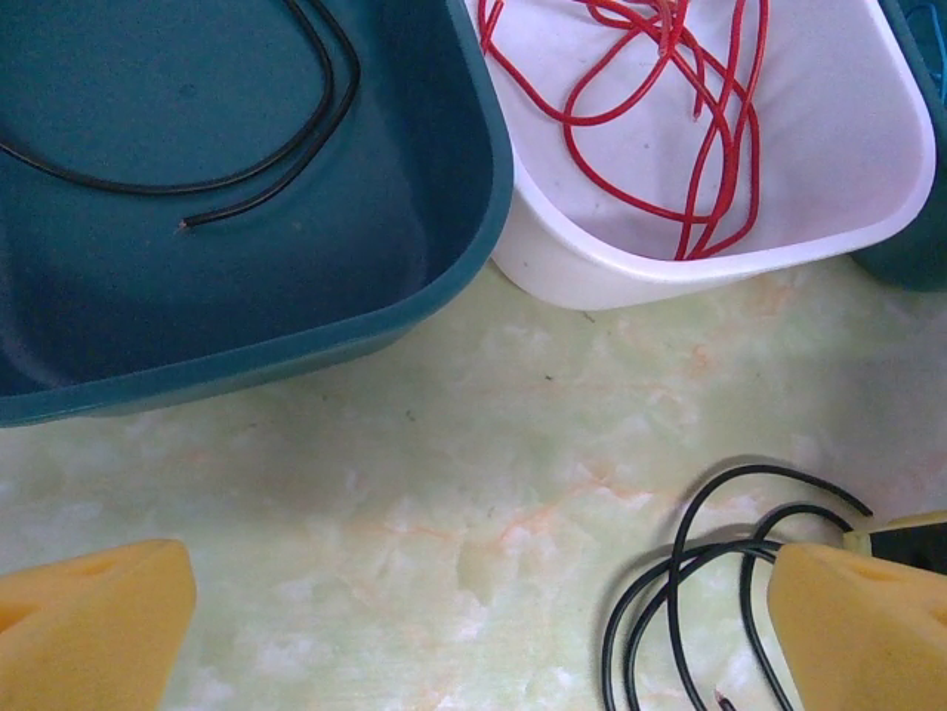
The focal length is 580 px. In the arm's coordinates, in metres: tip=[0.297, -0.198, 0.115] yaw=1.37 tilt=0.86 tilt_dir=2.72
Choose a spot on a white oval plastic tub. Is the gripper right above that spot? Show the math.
White oval plastic tub: pixel (847, 132)
Spot straight below the gripper: (402, 540)
Gap right in the image ~ 0.156 m
Gap up in the image ~ 0.152 m
Image right, in the arm's axes = (cos(yaw), sin(yaw)) = (cos(1.37), sin(1.37)) = (0.199, 0.980)
Image up, in the arm's axes = (-sin(yaw), cos(yaw)) = (-0.980, 0.199)
Move = gap right * image right + gap up * image up = 0.156 * (0.199, 0.980) + 0.152 * (-0.980, 0.199) = (-0.118, 0.183) m
Target = tip + move = (0.297, -0.198) + (-0.118, 0.183) = (0.179, -0.015) m
Distance to move = sqrt((-0.118)**2 + 0.183**2) = 0.218 m
Lined up (within 0.02 m)? 0.218 >= 0.02, so no
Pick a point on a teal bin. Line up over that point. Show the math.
Teal bin: pixel (909, 259)
Spot straight below the gripper: (402, 540)
Gap right in the image ~ 0.198 m
Gap up in the image ~ 0.113 m
Image right, in the arm's axes = (cos(yaw), sin(yaw)) = (cos(1.37), sin(1.37)) = (0.199, 0.980)
Image up, in the arm's axes = (-sin(yaw), cos(yaw)) = (-0.980, 0.199)
Move = gap right * image right + gap up * image up = 0.198 * (0.199, 0.980) + 0.113 * (-0.980, 0.199) = (-0.071, 0.217) m
Target = tip + move = (0.297, -0.198) + (-0.071, 0.217) = (0.226, 0.019) m
Distance to move = sqrt((-0.071)**2 + 0.217**2) = 0.228 m
Lined up before moving (within 0.02 m)? 0.228 >= 0.02, so no
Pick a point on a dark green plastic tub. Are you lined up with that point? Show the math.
Dark green plastic tub: pixel (129, 311)
Spot straight below the gripper: (402, 540)
Gap right in the image ~ -0.091 m
Gap up in the image ~ 0.066 m
Image right, in the arm's axes = (cos(yaw), sin(yaw)) = (cos(1.37), sin(1.37)) = (0.199, 0.980)
Image up, in the arm's axes = (-sin(yaw), cos(yaw)) = (-0.980, 0.199)
Move = gap right * image right + gap up * image up = -0.091 * (0.199, 0.980) + 0.066 * (-0.980, 0.199) = (-0.083, -0.076) m
Target = tip + move = (0.297, -0.198) + (-0.083, -0.076) = (0.214, -0.274) m
Distance to move = sqrt((-0.083)**2 + (-0.076)**2) = 0.113 m
Lined up (within 0.02 m)? 0.113 >= 0.02, so no
